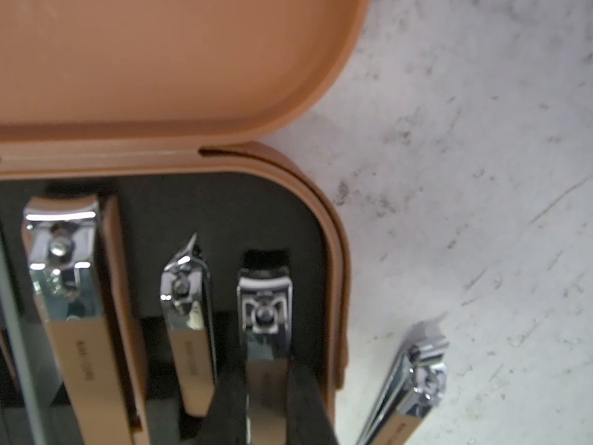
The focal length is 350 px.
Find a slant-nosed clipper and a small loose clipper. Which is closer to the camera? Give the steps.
Slant-nosed clipper: at (185, 325), depth ≈ 9.1 cm
Small loose clipper: at (400, 406), depth ≈ 11.1 cm
Depths: 9.1 < 11.1
Closer to the camera: slant-nosed clipper
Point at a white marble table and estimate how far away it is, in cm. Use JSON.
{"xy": [523, 95], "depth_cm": 9.7}
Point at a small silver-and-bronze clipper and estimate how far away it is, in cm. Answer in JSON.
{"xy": [264, 325], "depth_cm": 8.4}
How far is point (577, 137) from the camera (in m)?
0.102
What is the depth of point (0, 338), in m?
0.089
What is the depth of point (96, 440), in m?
0.099
